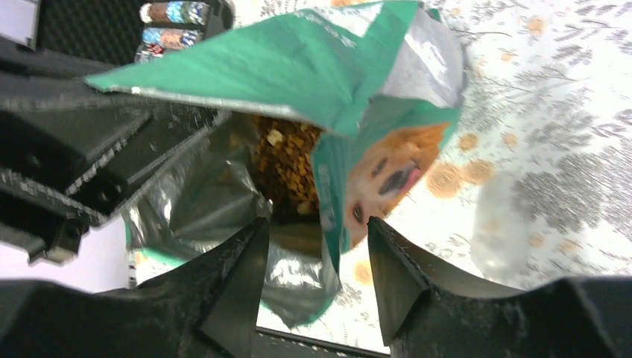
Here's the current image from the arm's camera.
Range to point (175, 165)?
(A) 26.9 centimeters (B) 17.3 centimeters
B

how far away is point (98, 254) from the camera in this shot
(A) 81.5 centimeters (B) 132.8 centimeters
A

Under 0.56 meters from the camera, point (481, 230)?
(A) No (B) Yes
B

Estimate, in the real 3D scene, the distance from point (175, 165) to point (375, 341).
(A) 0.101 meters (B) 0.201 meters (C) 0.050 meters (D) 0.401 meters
D

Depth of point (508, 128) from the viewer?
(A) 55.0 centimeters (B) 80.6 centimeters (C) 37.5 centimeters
C

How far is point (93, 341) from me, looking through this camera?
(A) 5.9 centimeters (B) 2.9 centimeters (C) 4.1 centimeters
C

